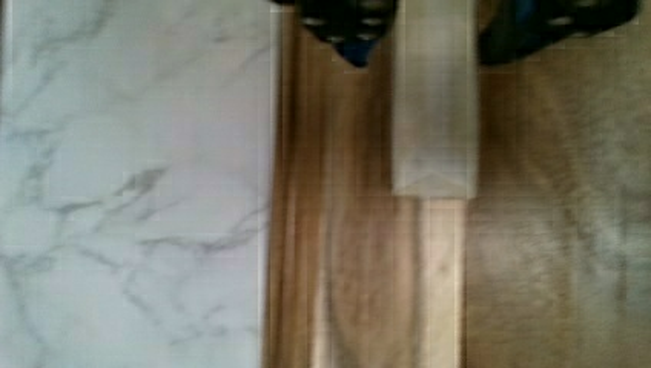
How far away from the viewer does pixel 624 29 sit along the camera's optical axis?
0.189m

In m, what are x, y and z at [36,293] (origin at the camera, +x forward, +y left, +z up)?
(0.295, 0.184, -0.071)

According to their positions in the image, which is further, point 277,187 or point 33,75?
point 33,75

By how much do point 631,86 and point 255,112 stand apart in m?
0.172

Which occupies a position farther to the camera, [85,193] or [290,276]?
[85,193]

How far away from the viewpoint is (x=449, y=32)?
0.180 meters

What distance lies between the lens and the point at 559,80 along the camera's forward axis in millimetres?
195

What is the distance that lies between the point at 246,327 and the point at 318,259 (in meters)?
0.062

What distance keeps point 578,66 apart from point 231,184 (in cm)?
17.4

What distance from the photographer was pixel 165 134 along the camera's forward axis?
271 mm

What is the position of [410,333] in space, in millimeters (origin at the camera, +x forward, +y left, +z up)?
(211, -35, -69)

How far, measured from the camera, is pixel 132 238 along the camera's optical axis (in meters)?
0.276

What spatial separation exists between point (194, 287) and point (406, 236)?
0.125 metres

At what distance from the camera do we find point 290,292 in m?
0.230

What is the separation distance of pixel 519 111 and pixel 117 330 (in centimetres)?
24.7

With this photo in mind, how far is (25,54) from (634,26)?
34.0 cm

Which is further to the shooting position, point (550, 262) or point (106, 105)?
point (106, 105)

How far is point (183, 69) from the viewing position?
0.880ft

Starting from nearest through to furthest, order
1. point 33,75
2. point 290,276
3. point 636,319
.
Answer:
point 636,319 < point 290,276 < point 33,75

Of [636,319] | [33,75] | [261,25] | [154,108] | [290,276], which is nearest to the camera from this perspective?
[636,319]

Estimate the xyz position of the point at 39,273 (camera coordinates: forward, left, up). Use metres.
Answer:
(0.295, 0.182, -0.059)

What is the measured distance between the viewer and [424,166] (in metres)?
0.179

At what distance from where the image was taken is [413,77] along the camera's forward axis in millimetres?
182
